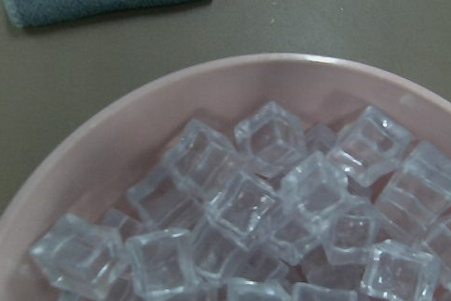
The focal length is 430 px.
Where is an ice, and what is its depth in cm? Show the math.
Pixel: (369, 149)
Edge pixels: (347, 174), (392, 119)
Apparent size = √((392 - 347)² + (174 - 119)²) = 71 px
Physical size ≈ 2.8 cm
Distance from the camera = focal length · physical size / apparent size = 430 · 2.8 / 71 = 17.0 cm
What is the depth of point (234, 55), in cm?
26.8
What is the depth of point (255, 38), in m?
0.272
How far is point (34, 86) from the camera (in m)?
0.254
